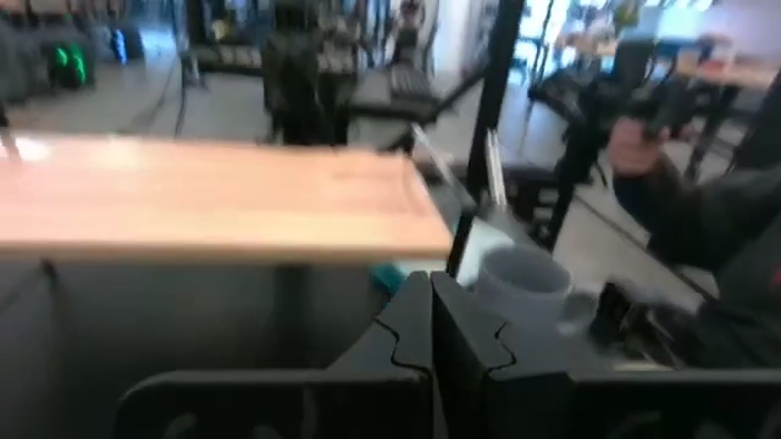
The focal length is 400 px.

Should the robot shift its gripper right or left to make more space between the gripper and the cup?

Left.

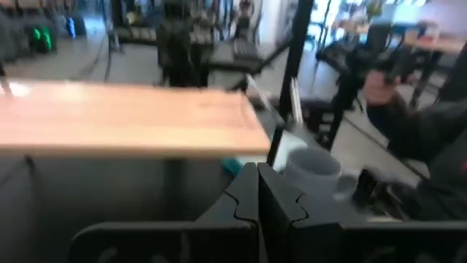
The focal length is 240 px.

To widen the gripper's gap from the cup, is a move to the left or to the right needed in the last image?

Left.

